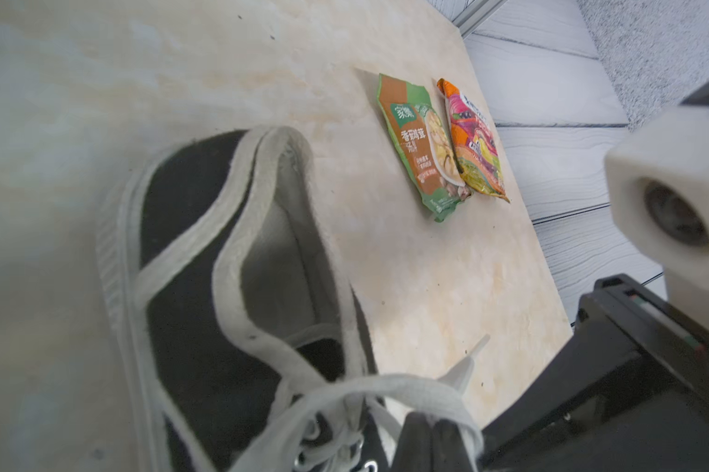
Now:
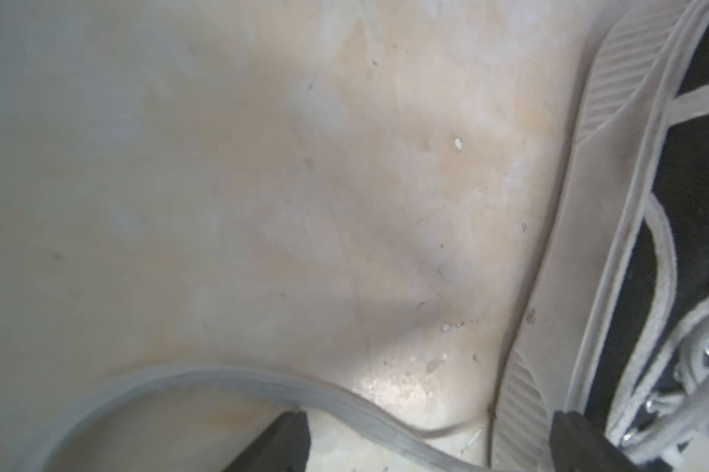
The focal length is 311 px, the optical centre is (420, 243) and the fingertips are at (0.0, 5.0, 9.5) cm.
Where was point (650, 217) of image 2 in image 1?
[165, 405]
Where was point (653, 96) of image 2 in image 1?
[126, 285]
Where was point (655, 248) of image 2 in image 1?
[179, 434]
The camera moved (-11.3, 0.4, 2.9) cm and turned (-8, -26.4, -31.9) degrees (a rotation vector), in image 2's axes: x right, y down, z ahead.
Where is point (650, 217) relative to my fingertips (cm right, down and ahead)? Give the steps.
Same point in image 1: (165, 405)
Lens distortion: small
Corrected for the turn = (165, 405) rotated by (8, 26.4, 31.9) degrees = (325, 241)
Shift in x = 325 − 650 = -325 px
Pixels from centre = 325 − 420 = -95 px
Depth = (focal length × move right − pixels from centre × move ahead) / shift = (311 × (-11.3) − (-95) × 2.9) / (-325) = (-3514.3 − (-275.5)) / (-325) = -3238.8 / (-325) = 10.0 cm
Right of the camera = (x − centre x) × depth / focal length = (650 − 420) × 10.0 / 311 = 7.4 cm
Down from the camera = (y − centre y) × depth / focal length = (217 − 243) × 10.0 / 311 = -0.8 cm
From the fingertips = (right, down, depth) − fingertips = (7.4, -0.8, 10.0) − (0.0, 5.0, 9.5) = (7.4, -5.8, 0.5) cm
Between the fingers? no
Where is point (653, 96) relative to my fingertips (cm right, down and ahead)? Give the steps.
Same point in image 1: (126, 285)
Lens distortion: small
Corrected for the turn = (126, 285) rotated by (8, 26.4, 31.9) degrees = (343, 146)
Shift in x = 343 − 653 = -310 px
Pixels from centre = 343 − 420 = -77 px
Depth = (focal length × move right − pixels from centre × move ahead) / shift = (311 × (-11.3) − (-77) × 2.9) / (-310) = (-3514.3 − (-223.3)) / (-310) = -3291 / (-310) = 10.6 cm
Right of the camera ≈ 7.9 cm
Down from the camera ≈ -4.7 cm
From the fingertips = (right, down, depth) − fingertips = (7.9, -4.7, 10.6) − (0.0, 5.0, 9.5) = (7.9, -9.7, 1.1) cm
Between the fingers? no
